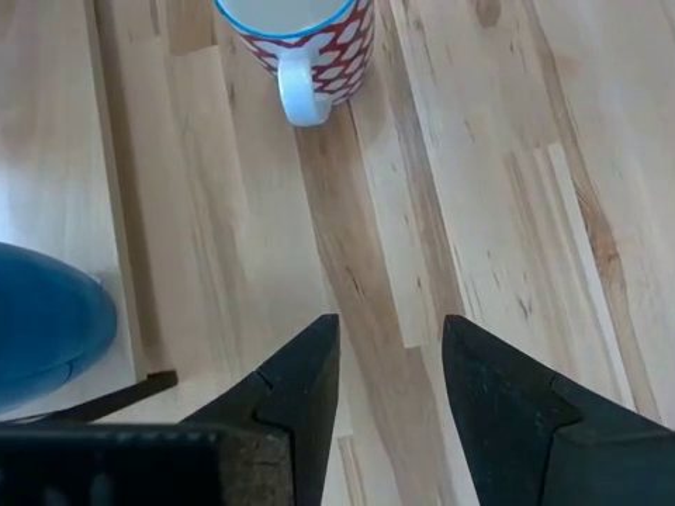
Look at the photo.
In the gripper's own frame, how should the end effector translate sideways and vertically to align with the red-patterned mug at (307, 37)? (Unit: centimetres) The alignment correction needed for the red-patterned mug at (307, 37) in the tool frame is 3.4 centimetres to the left and 8.1 centimetres up.
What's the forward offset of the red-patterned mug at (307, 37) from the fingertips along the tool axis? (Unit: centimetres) The red-patterned mug at (307, 37) lies ahead of the gripper tips, along the gripper axis, by 14.8 centimetres.
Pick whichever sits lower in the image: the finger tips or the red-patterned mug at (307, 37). In the image, the finger tips appear lower than the red-patterned mug at (307, 37).
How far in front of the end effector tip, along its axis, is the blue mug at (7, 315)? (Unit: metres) The approach depth from the fingertips to the blue mug at (7, 315) is about 0.071 metres.
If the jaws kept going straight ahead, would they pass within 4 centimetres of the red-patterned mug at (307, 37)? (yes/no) no
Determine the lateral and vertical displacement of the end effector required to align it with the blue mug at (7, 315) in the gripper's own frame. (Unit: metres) To line the gripper up with the blue mug at (7, 315) in its own frame, it should move 0.156 metres to the left and 0.032 metres down.
